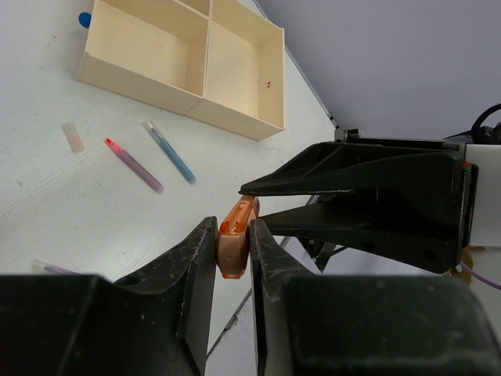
the purple pen @ (122, 154) sideways distance from gripper - left: 171mm
sideways alignment to the blue pen @ (149, 124) - left: 145mm
forward reach from the fingertips to the blue pen @ (149, 124) - 298mm
the purple pen @ (122, 154) axial distance ahead of gripper - 235mm
claw tip to the orange pen @ (233, 230) distance - 15mm
